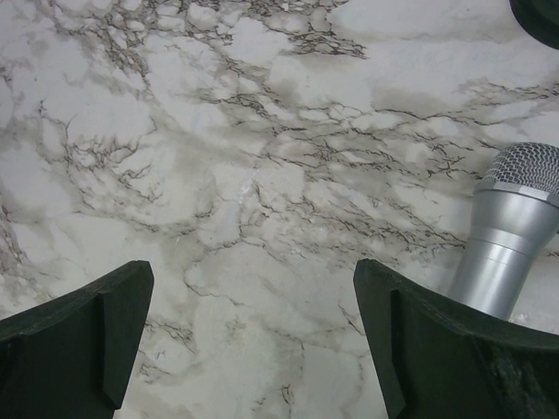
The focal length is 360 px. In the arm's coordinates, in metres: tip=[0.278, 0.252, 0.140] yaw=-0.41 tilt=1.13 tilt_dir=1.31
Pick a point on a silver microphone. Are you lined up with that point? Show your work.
Silver microphone: at (515, 214)
Going straight down, the gripper lands at: (311, 286)
Gap right in the picture ≈ 0.122 m
Gap up in the picture ≈ 0.032 m
Picture right, in the arm's axes = (cos(yaw), sin(yaw)) = (cos(-0.41), sin(-0.41)) = (0.917, -0.399)
Picture up, in the arm's axes = (-sin(yaw), cos(yaw)) = (0.399, 0.917)
Move = gap right * picture right + gap up * picture up = 0.122 * (0.917, -0.399) + 0.032 * (0.399, 0.917) = (0.125, -0.019) m
New position = tip + move = (0.278, 0.252) + (0.125, -0.019) = (0.403, 0.233) m
Distance to move = sqrt(0.125^2 + (-0.019)^2) = 0.126 m
Lined up (within 0.02 m)? 0.126 >= 0.02, so no
